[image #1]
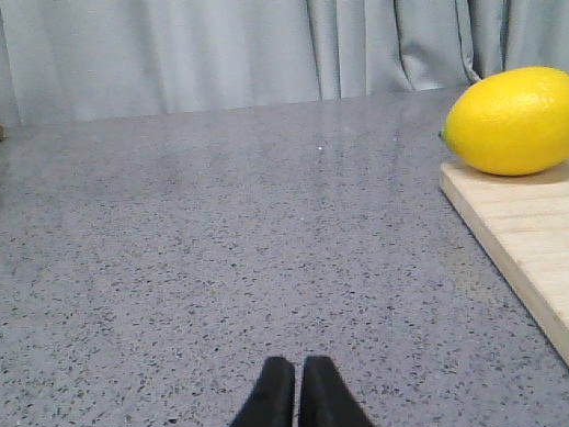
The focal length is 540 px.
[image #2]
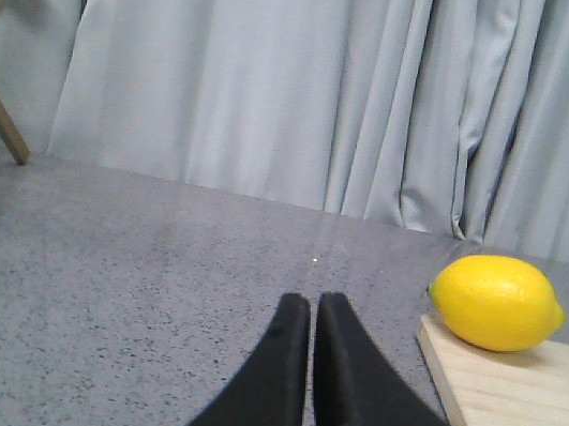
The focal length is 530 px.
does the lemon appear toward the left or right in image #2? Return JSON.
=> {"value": "right"}
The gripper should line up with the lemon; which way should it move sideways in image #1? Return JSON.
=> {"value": "right"}
